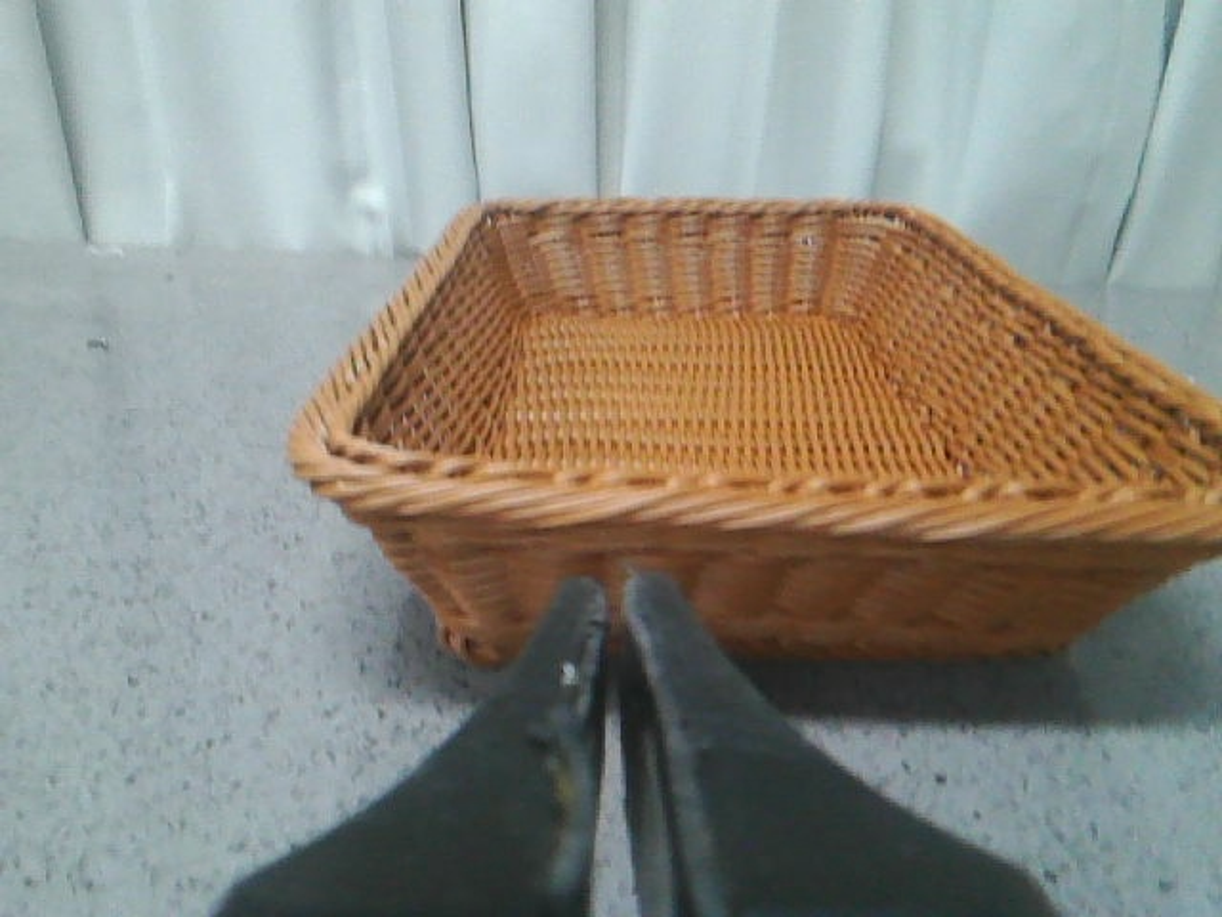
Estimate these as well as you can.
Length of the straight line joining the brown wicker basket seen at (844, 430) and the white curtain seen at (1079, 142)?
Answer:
34.4cm
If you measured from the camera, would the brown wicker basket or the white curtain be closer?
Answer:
The brown wicker basket
